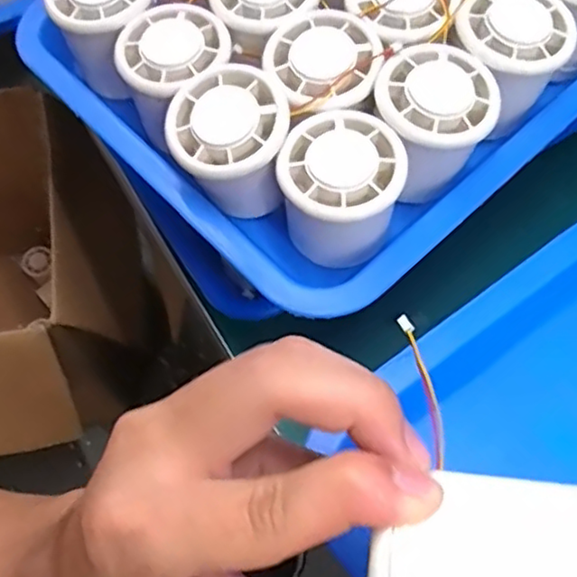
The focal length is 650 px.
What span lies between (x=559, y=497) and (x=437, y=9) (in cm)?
25.4

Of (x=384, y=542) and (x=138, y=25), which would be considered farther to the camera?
(x=138, y=25)

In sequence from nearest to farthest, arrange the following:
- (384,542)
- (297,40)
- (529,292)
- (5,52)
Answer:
(384,542), (529,292), (297,40), (5,52)

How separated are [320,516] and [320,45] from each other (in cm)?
24.0

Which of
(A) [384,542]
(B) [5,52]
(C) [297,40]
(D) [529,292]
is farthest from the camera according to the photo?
(B) [5,52]

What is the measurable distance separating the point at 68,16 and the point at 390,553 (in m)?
0.31

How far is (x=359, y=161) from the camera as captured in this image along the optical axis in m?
0.29

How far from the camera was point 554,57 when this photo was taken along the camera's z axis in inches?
12.43

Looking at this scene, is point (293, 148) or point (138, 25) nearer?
point (293, 148)

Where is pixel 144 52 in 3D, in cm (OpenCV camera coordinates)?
(-7.1, -11.6, 32.4)

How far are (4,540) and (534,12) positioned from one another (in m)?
0.33

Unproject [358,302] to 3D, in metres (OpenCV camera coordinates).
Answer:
(0.031, 0.007, 0.291)

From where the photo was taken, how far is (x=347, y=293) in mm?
294

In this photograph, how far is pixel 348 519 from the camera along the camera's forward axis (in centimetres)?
15.1

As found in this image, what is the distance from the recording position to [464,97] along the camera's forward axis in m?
0.30

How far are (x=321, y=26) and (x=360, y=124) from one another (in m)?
0.06

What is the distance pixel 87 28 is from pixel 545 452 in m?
0.31

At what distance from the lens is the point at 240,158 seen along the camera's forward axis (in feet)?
0.97

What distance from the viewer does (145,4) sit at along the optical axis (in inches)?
13.42

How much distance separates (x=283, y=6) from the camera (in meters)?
0.33

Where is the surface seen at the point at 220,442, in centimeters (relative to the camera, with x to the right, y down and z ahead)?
(-1.7, 3.9, 16.4)

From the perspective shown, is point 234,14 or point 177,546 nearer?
point 177,546

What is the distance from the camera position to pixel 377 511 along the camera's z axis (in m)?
0.15
